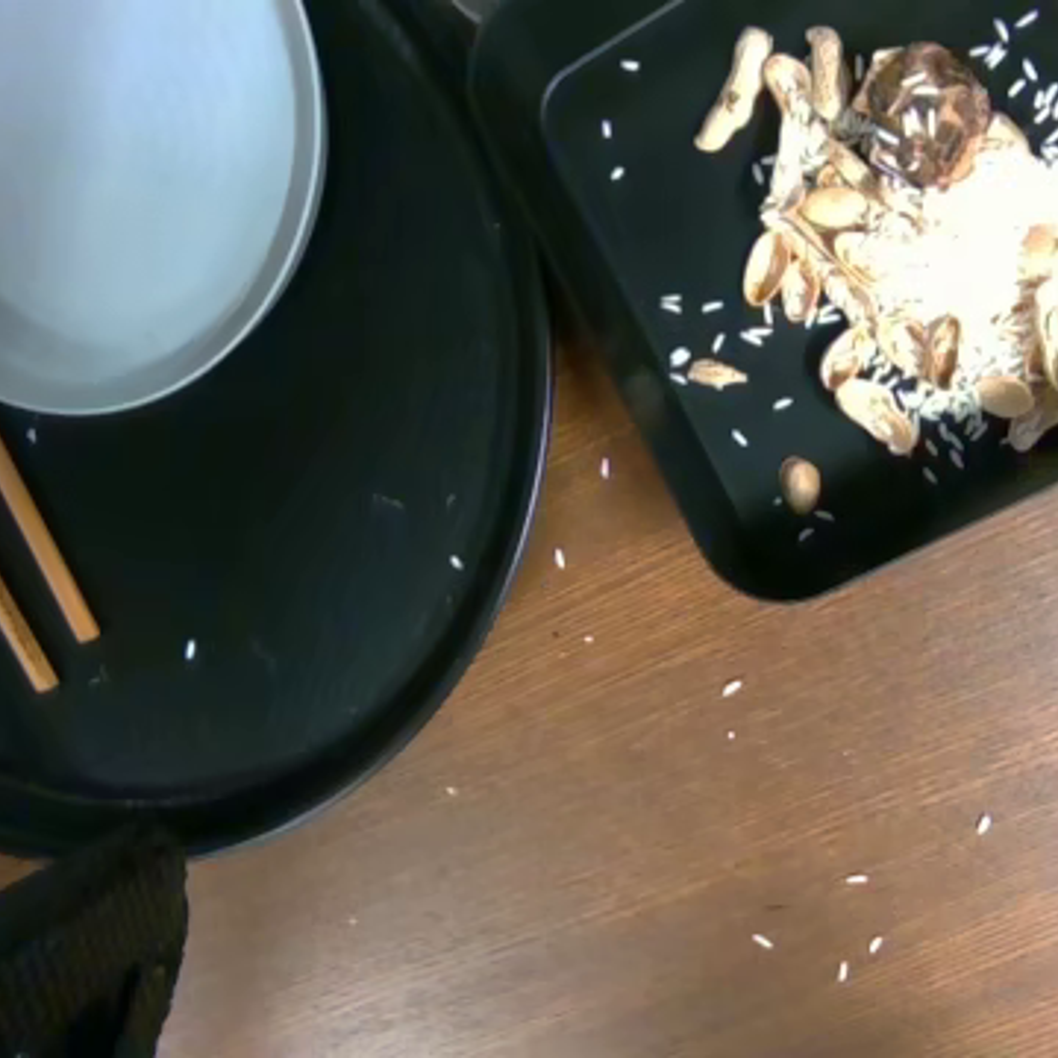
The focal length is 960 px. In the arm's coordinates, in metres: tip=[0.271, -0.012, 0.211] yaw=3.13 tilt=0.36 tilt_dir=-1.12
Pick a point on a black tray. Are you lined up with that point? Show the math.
Black tray: pixel (650, 233)
Going straight down, the gripper lands at: (741, 579)
Gap right in the picture ≈ -0.032 m
Gap up in the picture ≈ 0.104 m
Picture right, in the arm's axes = (cos(yaw), sin(yaw)) = (cos(3.13), sin(3.13)) = (-1.000, 0.012)
Picture up, in the arm's axes = (-sin(yaw), cos(yaw)) = (-0.012, -1.000)
Move = gap right × picture right + gap up × picture up = -0.032 × (-1.000, 0.012) + 0.104 × (-0.012, -1.000) = (0.031, -0.104) m
Target = tip + move = (0.271, -0.012) + (0.031, -0.104) = (0.302, -0.116) m
Length of the move = √(0.031² + (-0.104)²) = 0.109 m
Lined up (within 0.02 m)? 0.109 ≥ 0.02, so no
